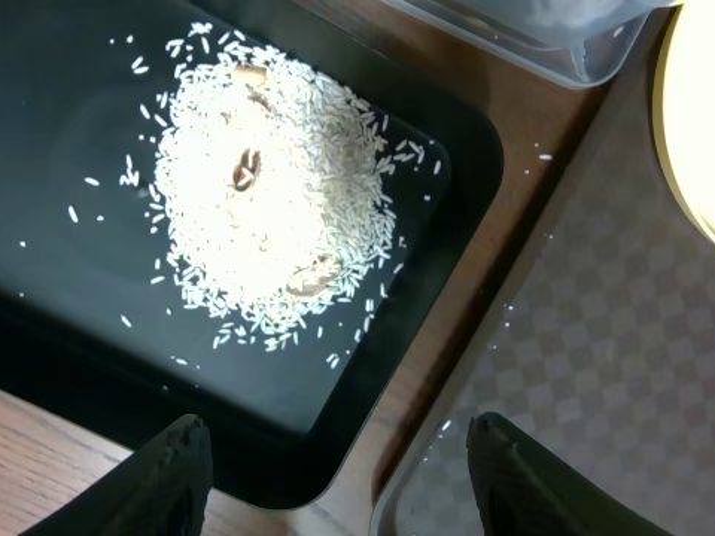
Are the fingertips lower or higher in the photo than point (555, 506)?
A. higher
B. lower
A

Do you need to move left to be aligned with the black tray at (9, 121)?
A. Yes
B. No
A

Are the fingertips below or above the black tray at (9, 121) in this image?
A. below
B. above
A

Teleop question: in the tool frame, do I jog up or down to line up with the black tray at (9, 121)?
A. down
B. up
B

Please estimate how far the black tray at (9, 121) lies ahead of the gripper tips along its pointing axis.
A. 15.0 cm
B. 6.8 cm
A

